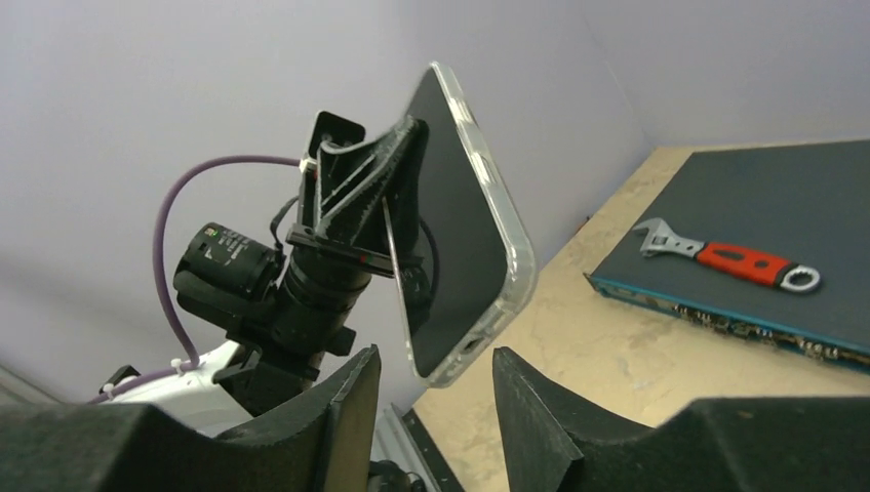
Check whether the phone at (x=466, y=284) sits less than 4 cm away from the jaw tips. Write 1 for yes and 0 for no.
1
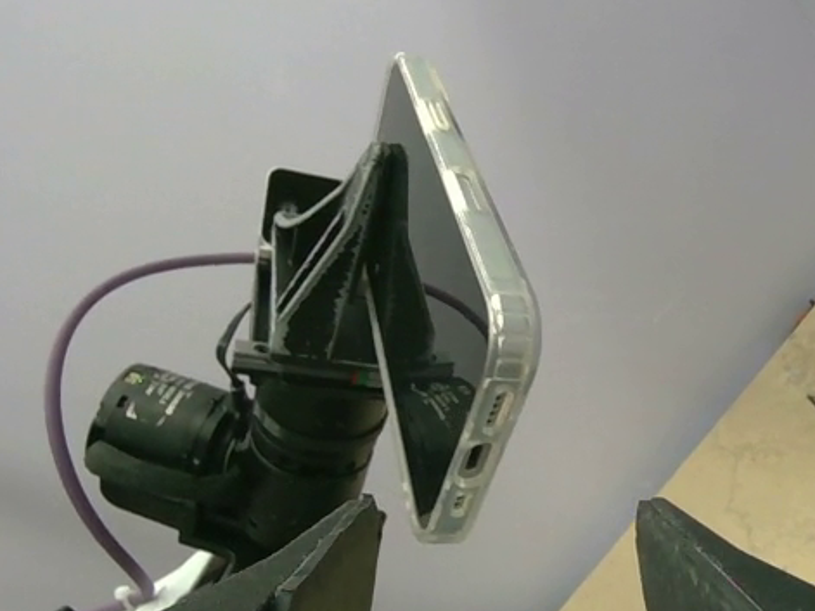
Check whether the phone sits less than 6 cm away from the jaw tips. Write 1 for yes and 0 for no.
1
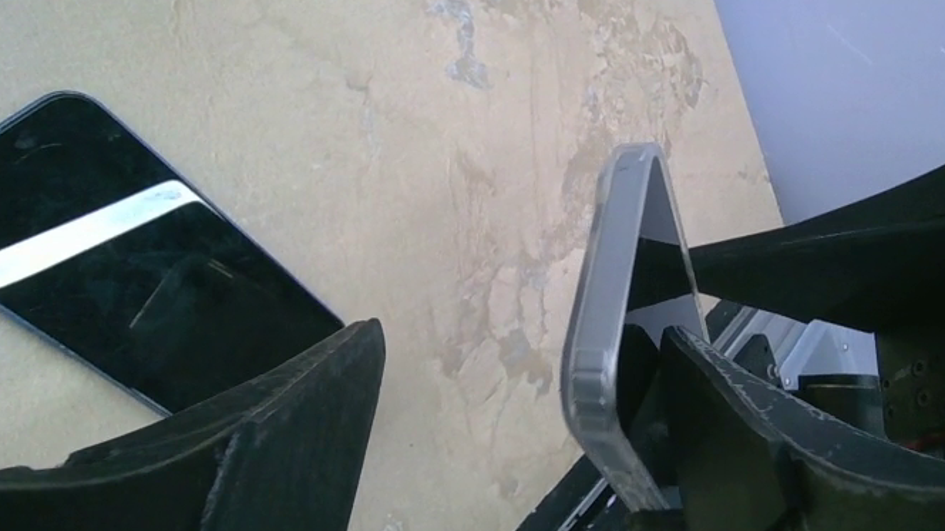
Check whether the phone at (x=83, y=238) sits less than 40 cm away from the jaw tips. Write 1 for yes and 0 for no.
1
